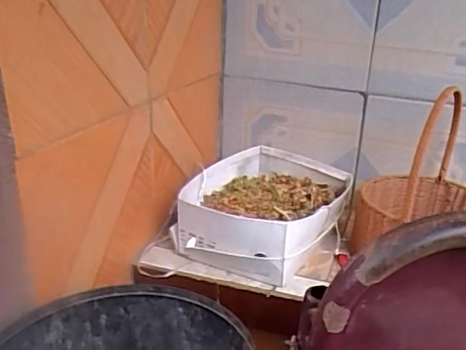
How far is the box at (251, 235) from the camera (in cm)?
92.7
